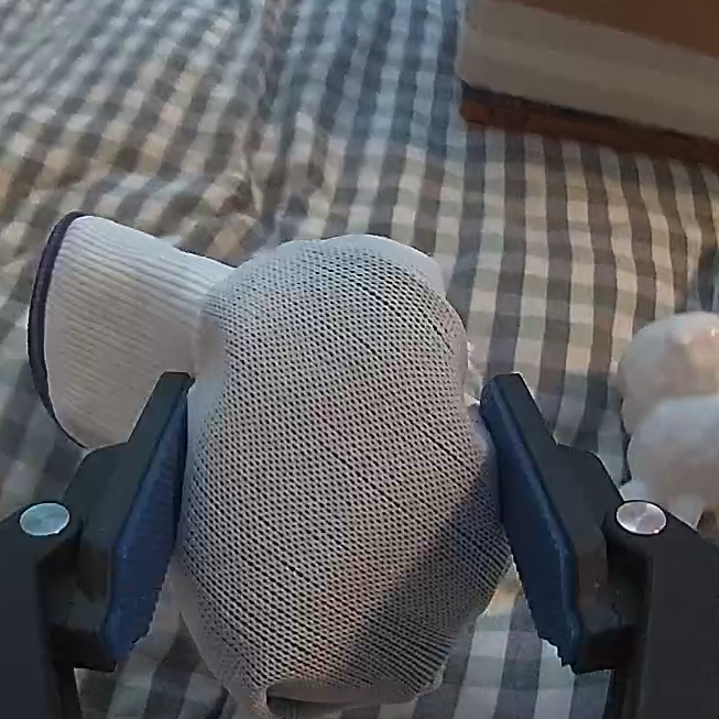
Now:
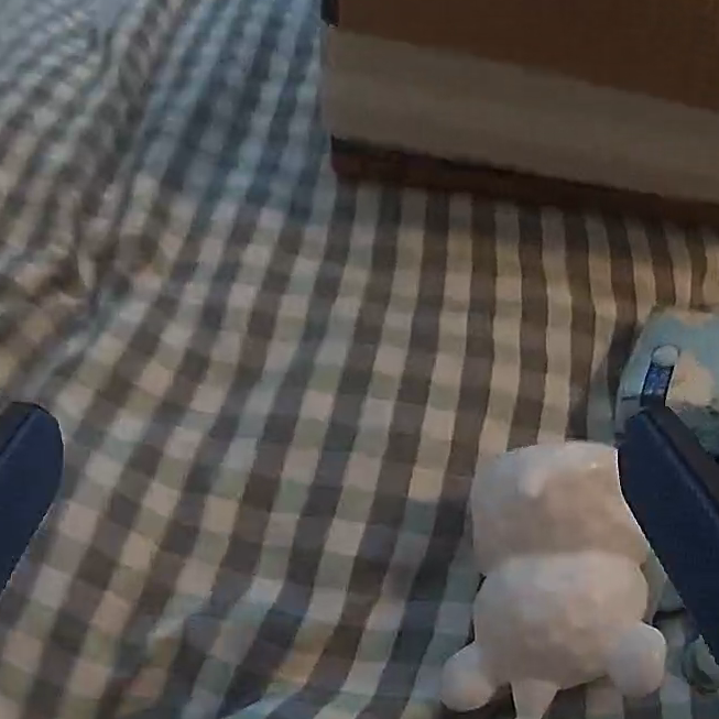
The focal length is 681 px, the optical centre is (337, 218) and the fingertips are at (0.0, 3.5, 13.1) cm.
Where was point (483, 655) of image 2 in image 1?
[646, 484]
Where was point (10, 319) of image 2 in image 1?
[205, 231]
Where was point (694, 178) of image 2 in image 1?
out of view
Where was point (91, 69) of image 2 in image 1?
[231, 22]
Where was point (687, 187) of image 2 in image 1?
out of view
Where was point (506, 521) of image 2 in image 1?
[658, 374]
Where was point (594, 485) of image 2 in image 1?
out of view
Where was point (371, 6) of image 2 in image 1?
out of view
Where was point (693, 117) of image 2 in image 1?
out of view
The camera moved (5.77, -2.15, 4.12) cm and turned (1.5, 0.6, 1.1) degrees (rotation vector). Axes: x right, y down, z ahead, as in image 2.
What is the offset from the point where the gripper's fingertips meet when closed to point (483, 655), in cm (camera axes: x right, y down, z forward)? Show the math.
In image 1: (646, 484)
Lens distortion: too large to triangulate
Depth by eye ≈ 13.7 cm
Right of the camera ≈ 3.5 cm
Down from the camera ≈ 10.6 cm
Offset = (right, down, depth) − fingertips = (3.5, 10.6, 13.7) − (0.0, 3.5, 13.1) = (3.5, 7.1, 0.6) cm
If I closed now, would that point be between the fingertips? no
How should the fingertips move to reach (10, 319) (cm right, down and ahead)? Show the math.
In image 1: (205, 231)
Lens distortion: too large to triangulate
Depth by eye ≈ 20.8 cm
Right of the camera ≈ -11.0 cm
Down from the camera ≈ 3.4 cm
Offset = (right, down, depth) − fingertips = (-11.0, 3.4, 20.8) − (0.0, 3.5, 13.1) = (-11.0, -0.1, 7.7) cm
If I closed now, would that point be between the fingertips? no
